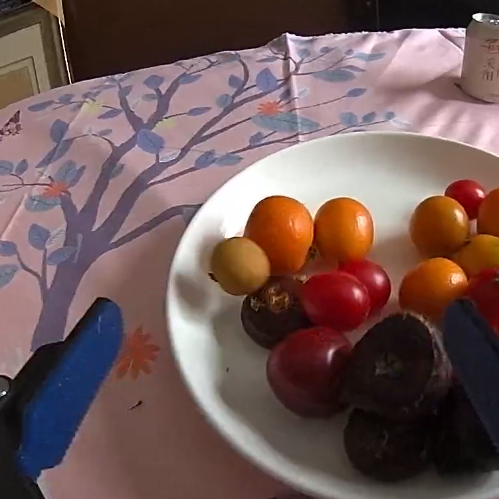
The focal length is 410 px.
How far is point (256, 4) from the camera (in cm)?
103.5
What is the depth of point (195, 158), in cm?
35.9
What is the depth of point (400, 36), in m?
0.561
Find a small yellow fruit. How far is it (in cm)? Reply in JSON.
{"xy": [240, 265], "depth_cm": 19.8}
